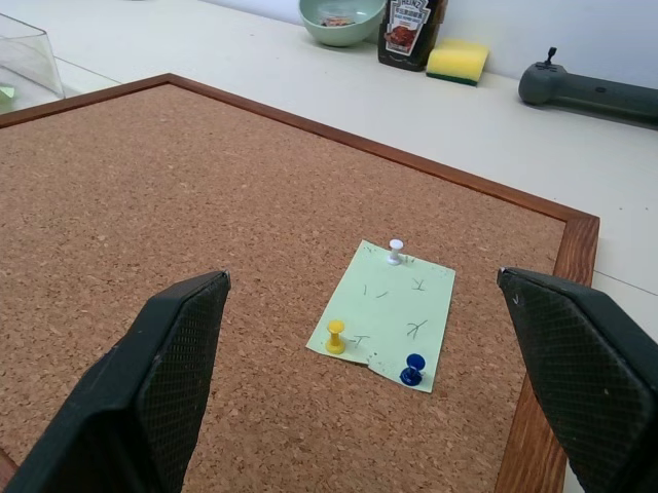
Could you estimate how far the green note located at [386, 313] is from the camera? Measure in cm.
That's 17.8 centimetres.
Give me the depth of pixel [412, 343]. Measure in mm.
Roughly 166 millimetres from the viewpoint.
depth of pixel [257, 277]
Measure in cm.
18.8 centimetres, roughly.
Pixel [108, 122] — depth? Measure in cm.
Depth: 30.6 centimetres.
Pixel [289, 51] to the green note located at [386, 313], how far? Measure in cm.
48.8 centimetres or so.
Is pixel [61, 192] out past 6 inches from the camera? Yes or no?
Yes
